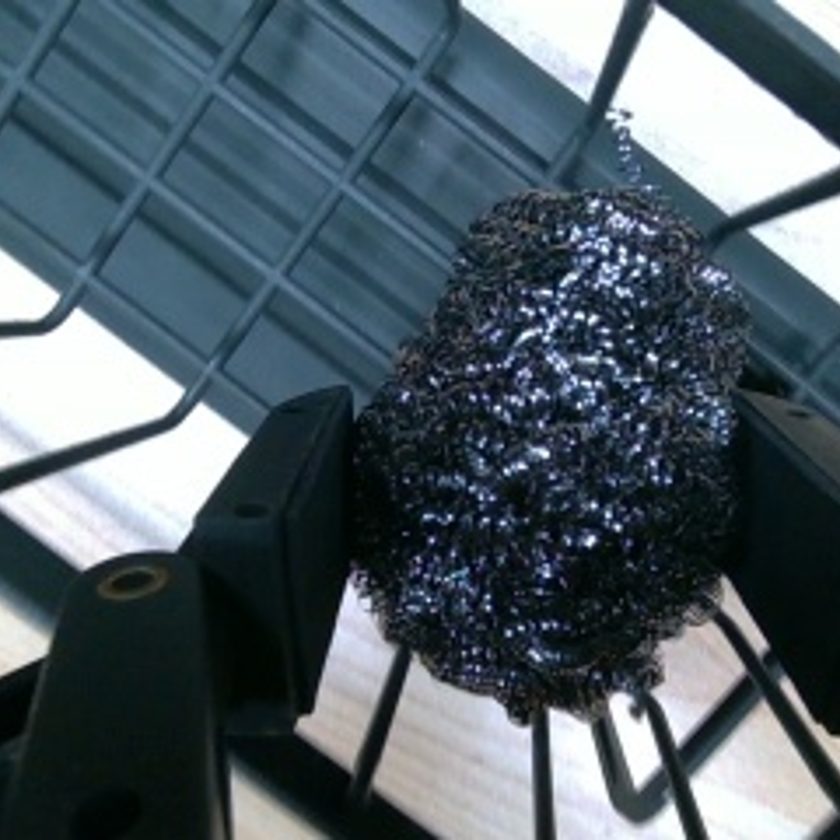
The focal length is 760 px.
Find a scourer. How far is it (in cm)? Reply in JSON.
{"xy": [558, 446], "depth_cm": 7.2}
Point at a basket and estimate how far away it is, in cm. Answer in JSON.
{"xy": [173, 194], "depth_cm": 14.7}
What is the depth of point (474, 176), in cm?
13.6
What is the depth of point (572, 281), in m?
0.076
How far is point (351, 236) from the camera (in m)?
0.143
